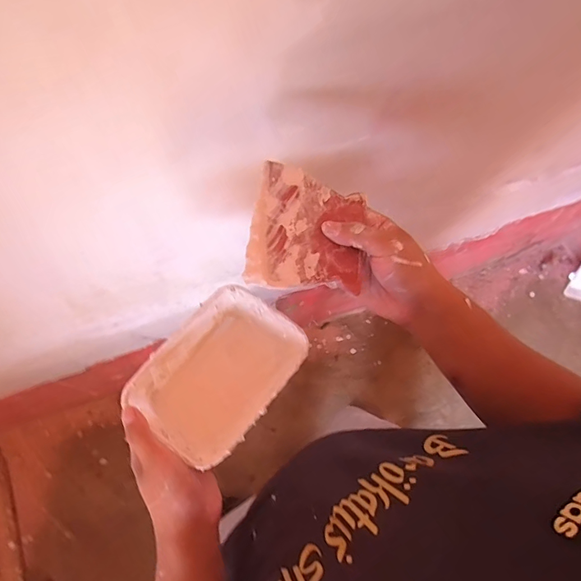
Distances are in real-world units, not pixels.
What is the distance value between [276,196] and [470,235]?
110.5 centimetres

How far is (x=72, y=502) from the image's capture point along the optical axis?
1387mm

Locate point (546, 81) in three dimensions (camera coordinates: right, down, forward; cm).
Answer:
(54.4, -44.4, 89.0)

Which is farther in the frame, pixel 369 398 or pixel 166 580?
pixel 369 398

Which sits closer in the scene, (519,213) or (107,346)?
(107,346)

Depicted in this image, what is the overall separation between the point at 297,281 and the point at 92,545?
1458 mm

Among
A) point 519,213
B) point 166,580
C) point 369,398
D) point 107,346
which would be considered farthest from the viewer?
point 369,398

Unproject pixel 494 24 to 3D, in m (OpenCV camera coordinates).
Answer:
(0.462, -0.603, 0.949)

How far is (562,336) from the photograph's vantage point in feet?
5.428

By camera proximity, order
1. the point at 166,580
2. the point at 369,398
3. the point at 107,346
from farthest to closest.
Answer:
the point at 369,398 → the point at 107,346 → the point at 166,580

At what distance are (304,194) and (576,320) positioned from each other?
1.685 metres

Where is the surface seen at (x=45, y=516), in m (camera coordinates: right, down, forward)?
(-0.792, 0.729, 1.353)

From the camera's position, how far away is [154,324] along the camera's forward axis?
3.185 feet

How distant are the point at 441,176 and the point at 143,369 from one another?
1023mm

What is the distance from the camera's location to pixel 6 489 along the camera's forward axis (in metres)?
1.336

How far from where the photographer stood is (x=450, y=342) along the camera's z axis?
0.398m

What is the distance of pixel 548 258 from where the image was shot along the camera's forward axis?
181.5cm

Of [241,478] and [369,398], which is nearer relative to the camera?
[241,478]

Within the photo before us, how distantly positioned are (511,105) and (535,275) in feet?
3.439

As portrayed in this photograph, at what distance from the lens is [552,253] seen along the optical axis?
182.2 cm

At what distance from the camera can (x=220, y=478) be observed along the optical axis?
4.509 ft

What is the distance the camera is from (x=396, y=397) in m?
1.527

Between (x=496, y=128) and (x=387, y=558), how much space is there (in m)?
0.981
